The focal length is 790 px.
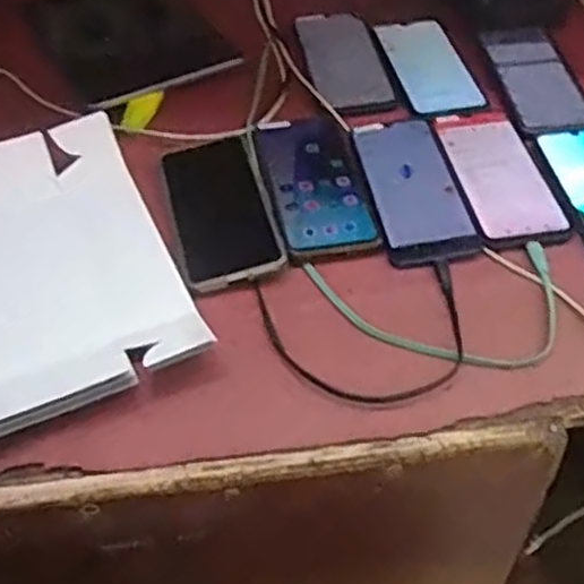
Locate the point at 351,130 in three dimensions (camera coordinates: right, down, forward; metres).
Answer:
(0.054, -0.148, 0.720)

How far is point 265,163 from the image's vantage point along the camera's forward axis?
2.271ft

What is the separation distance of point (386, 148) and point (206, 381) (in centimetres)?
28.4

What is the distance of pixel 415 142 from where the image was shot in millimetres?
705

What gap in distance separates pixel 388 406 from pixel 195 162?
28.8cm

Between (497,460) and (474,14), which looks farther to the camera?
(474,14)

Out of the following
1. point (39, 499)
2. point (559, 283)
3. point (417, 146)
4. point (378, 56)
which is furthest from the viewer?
point (378, 56)

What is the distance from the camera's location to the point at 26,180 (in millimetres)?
673

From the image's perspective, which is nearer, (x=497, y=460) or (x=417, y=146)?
(x=497, y=460)

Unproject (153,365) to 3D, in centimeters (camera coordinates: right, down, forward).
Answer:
(-9.2, 4.8, 52.8)

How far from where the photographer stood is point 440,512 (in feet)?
1.86

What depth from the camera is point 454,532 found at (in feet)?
1.94

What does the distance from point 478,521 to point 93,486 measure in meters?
0.28

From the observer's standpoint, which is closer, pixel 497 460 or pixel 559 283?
pixel 497 460

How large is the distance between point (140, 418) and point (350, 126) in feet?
1.14

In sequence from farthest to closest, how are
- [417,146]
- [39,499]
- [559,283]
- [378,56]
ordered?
[378,56]
[417,146]
[559,283]
[39,499]

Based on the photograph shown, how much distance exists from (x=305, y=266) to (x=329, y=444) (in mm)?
145

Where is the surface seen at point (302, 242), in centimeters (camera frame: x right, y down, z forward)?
(0.8, -3.9, 62.3)

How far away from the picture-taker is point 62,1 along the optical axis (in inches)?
38.27

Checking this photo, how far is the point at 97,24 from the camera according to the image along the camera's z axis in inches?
39.45

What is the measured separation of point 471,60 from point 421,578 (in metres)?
0.49

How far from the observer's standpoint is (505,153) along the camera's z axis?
2.282 feet

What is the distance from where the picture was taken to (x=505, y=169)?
0.68 meters
